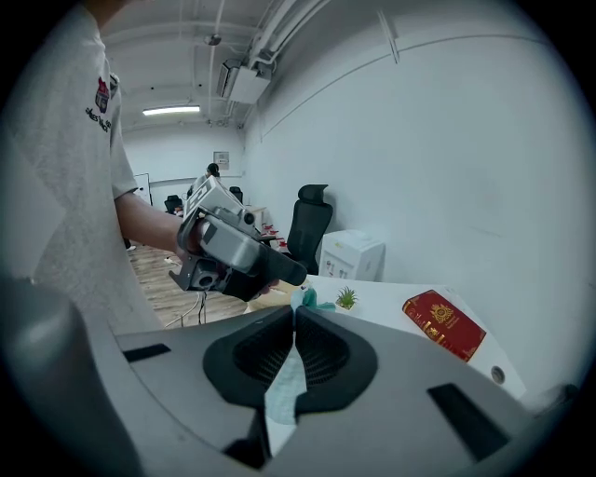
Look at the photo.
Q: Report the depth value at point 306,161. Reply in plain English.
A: 1.47 m from the camera.
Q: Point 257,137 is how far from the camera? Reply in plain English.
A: The camera is 2.77 m from point 257,137.
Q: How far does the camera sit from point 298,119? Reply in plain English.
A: 1.46 m.
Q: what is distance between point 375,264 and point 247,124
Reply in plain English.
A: 4.80 m or so.
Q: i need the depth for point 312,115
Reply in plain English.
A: About 1.24 m from the camera.
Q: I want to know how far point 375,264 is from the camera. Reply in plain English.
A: Close to 0.87 m.
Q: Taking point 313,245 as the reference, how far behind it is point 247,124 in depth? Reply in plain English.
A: About 2.22 m further away.
